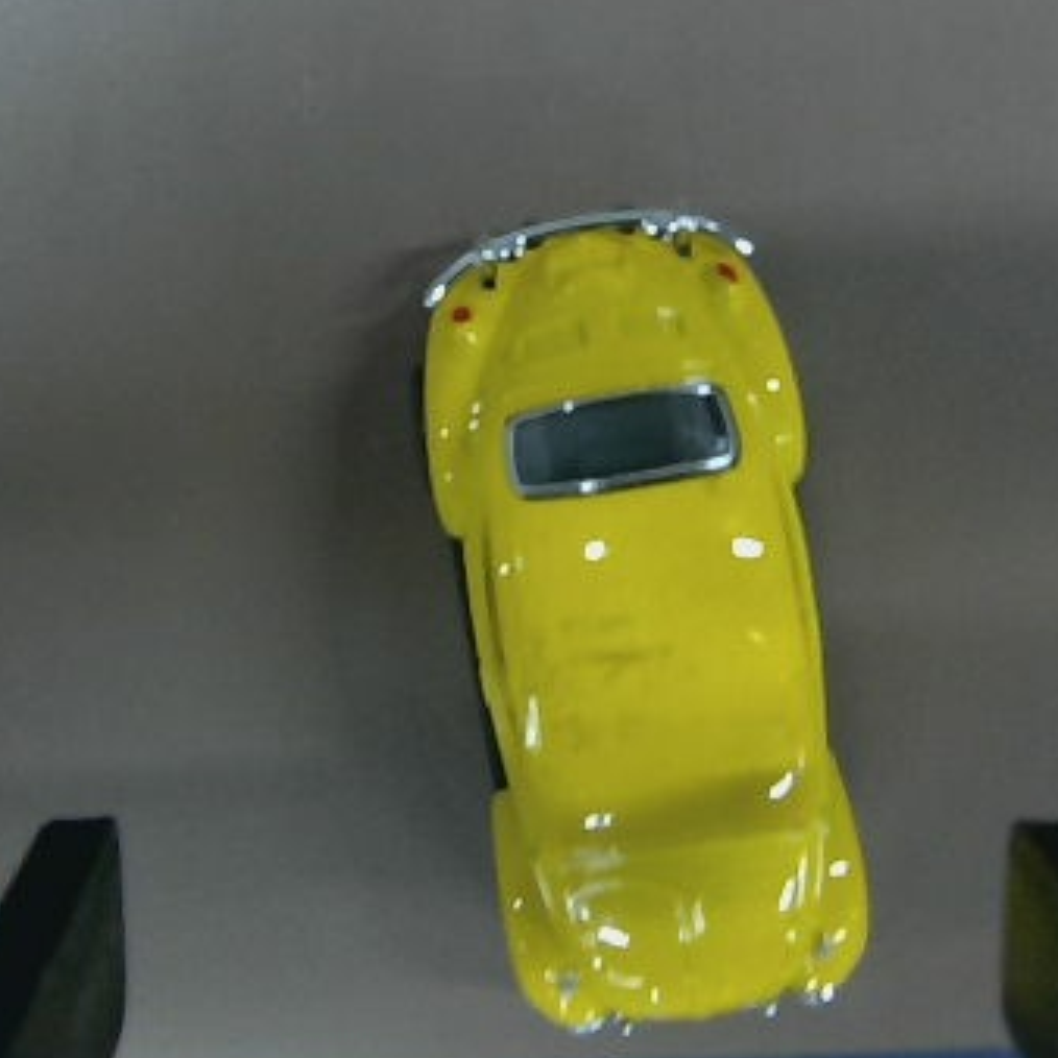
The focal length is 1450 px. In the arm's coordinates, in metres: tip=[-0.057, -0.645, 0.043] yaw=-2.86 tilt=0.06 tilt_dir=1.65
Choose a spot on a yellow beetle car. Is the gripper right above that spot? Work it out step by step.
Yellow beetle car: at (611, 417)
Where the gripper would land: (543, 794)
Offset right in the picture ≈ 0.008 m
Offset up in the picture ≈ 0.046 m
Picture right, in the arm's axes = (cos(yaw), sin(yaw)) = (cos(-2.86), sin(-2.86)) = (-0.961, -0.278)
Picture up, in the arm's axes = (-sin(yaw), cos(yaw)) = (0.278, -0.961)
Move = offset right × picture right + offset up × picture up = 0.008 × (-0.961, -0.278) + 0.046 × (0.278, -0.961) = (0.005, -0.046) m
Goal = tip + move = (-0.057, -0.645) + (0.005, -0.046) = (-0.052, -0.691) m
Length of the move = √(0.005² + (-0.046)²) = 0.046 m
Lined up (within 0.02 m)? 0.046 ≥ 0.02, so no
